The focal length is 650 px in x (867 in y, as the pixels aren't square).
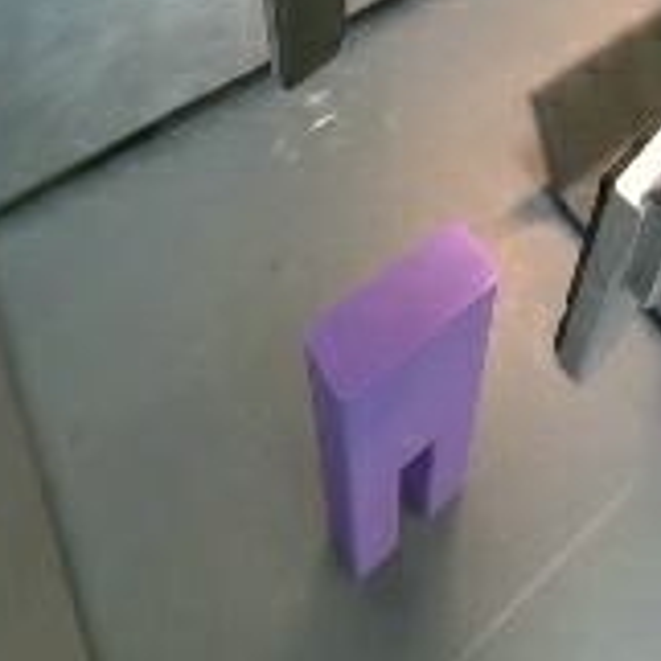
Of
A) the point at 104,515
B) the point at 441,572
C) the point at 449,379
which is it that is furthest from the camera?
the point at 104,515

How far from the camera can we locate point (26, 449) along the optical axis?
0.267 metres

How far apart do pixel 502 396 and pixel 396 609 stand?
3.23 inches

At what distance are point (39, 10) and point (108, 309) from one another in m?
0.120

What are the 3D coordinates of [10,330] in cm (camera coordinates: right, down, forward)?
(-14.5, 0.0, 30.5)

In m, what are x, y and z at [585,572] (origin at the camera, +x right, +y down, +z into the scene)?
(0.096, 0.069, 0.236)

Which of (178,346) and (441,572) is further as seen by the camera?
(178,346)

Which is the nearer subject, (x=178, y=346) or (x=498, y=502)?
(x=498, y=502)

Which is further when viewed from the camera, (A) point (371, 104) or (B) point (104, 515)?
(A) point (371, 104)

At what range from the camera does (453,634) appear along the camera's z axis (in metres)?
0.231

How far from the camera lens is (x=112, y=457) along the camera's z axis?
27.3 centimetres

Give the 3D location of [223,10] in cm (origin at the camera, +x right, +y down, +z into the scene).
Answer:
(-5.8, -13.1, 35.2)

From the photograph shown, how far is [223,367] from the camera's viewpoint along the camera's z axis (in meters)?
0.288

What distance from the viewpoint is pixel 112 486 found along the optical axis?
26.7 centimetres

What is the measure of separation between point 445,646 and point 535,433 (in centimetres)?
7.6

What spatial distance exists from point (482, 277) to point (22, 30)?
263mm

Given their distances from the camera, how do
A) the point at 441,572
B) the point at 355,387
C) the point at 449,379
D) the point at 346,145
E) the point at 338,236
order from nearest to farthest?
1. the point at 355,387
2. the point at 449,379
3. the point at 441,572
4. the point at 338,236
5. the point at 346,145

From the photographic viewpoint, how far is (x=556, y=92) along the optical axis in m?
0.299

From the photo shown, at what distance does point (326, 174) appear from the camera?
1.094 ft

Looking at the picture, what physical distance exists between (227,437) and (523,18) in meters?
0.262

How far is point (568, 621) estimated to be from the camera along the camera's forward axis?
0.229 m

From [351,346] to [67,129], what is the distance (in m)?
0.231

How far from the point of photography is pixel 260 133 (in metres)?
0.350
